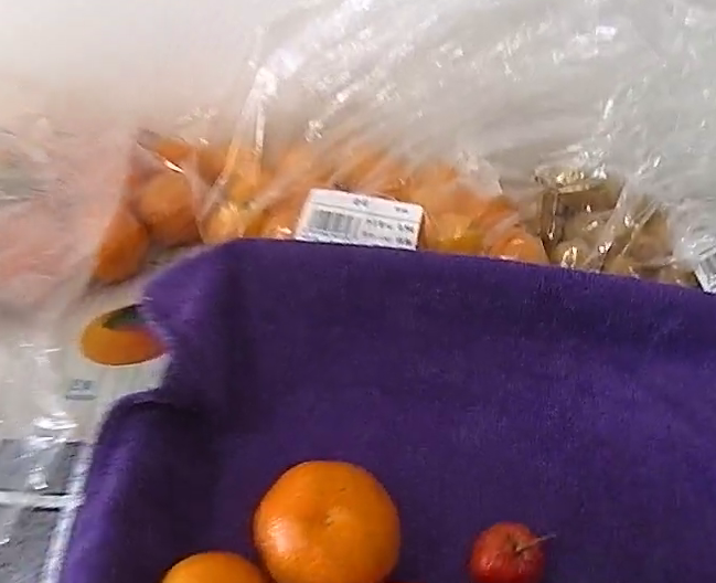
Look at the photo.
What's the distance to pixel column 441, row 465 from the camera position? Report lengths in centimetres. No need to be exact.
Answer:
about 23 cm
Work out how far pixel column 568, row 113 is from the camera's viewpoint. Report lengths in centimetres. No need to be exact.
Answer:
about 34 cm
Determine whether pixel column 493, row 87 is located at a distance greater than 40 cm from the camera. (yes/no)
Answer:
no
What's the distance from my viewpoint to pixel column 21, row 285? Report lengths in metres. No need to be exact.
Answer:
about 0.25 m
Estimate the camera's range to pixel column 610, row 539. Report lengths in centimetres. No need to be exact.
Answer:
about 21 cm
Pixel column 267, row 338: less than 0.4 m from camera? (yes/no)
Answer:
yes
